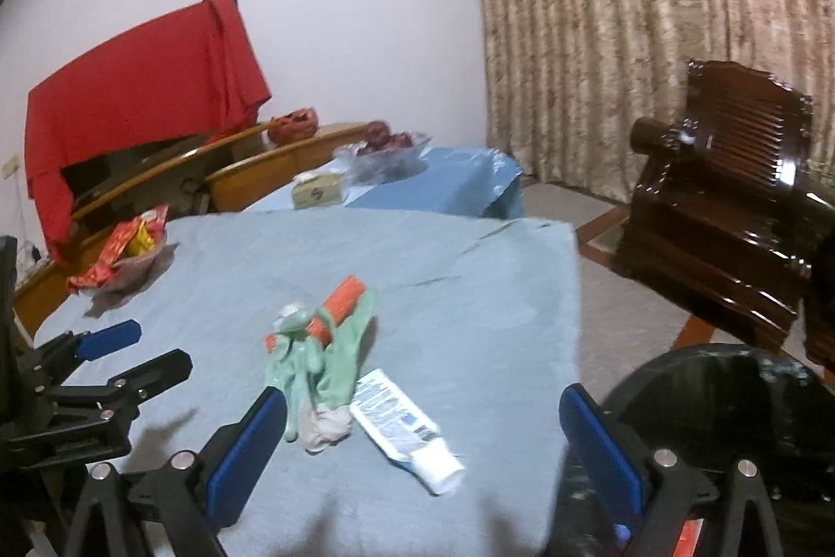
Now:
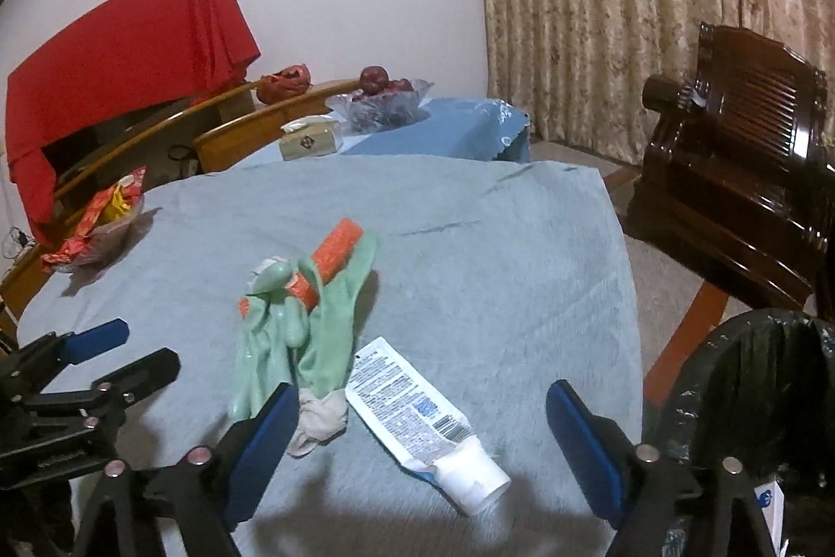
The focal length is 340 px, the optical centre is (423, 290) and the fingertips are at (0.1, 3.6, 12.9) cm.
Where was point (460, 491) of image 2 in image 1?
[428, 474]
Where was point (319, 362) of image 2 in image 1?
[332, 385]
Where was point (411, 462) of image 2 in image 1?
[396, 454]
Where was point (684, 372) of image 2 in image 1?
[609, 400]
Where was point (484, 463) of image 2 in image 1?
[445, 455]
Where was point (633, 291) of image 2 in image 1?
[575, 334]
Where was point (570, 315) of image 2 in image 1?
[523, 354]
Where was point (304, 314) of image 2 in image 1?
[320, 349]
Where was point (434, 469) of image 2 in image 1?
[411, 459]
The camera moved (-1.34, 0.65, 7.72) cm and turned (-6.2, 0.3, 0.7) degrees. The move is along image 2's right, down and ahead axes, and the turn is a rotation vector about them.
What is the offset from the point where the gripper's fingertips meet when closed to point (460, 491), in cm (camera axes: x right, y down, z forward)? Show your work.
Match in image 1: (428, 474)
Lens distortion: significant, but it mostly cancels in the depth
Without the rotation = (428, 474) rotated by (6.2, -0.3, -0.7) degrees = (428, 429)
Parallax in y = 429 − 491 = -62 px
Pixels from centre = 429 − 290 = 139 px
Depth = (focal length × move down − pixels from centre × move ahead) ÷ parallax = (340 × 0.65 − 139 × 7.72) ÷ (-62) = (221 − 1073.08) ÷ (-62) = -852.08 ÷ (-62) = 13.7 cm
Right of the camera ≈ 1.7 cm
Down from the camera ≈ 9.3 cm
Offset = (right, down, depth) − fingertips = (1.7, 9.3, 13.7) − (0.1, 3.6, 12.9) = (1.6, 5.7, 0.8) cm
Between the fingers? no
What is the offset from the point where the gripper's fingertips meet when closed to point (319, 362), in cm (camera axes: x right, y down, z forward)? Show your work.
Match in image 1: (332, 385)
Lens distortion: too large to triangulate
Depth by eye ≈ 18.7 cm
Right of the camera ≈ -6.0 cm
Down from the camera ≈ 4.1 cm
Offset = (right, down, depth) − fingertips = (-6.0, 4.1, 18.7) − (0.1, 3.6, 12.9) = (-6.1, 0.5, 5.8) cm
Between the fingers? no
